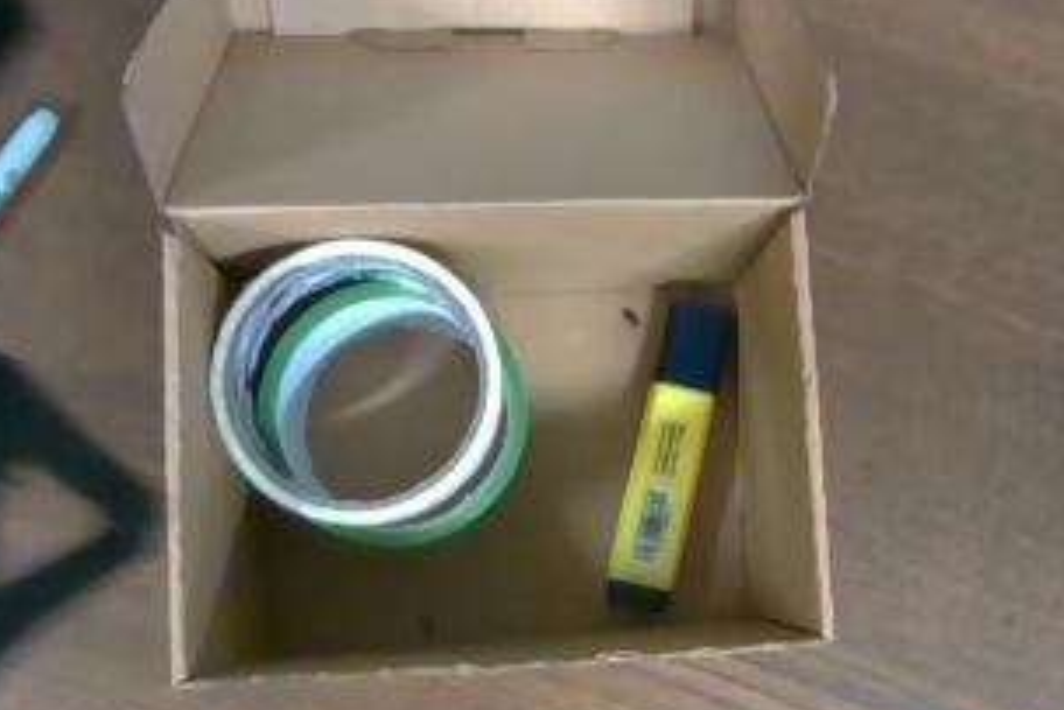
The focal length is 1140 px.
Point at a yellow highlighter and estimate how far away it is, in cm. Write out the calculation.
Location: (698, 327)
Endpoints: (634, 607), (702, 303)
Size in the image = √((702 - 634)² + (607 - 303)²) = 312 px
True size ≈ 11.8 cm
Depth = focal length × true size / size in the image = 1140 × 11.8 / 312 = 43.1 cm
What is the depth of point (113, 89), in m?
0.43
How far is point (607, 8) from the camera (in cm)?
44.8
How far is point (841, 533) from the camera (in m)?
0.45
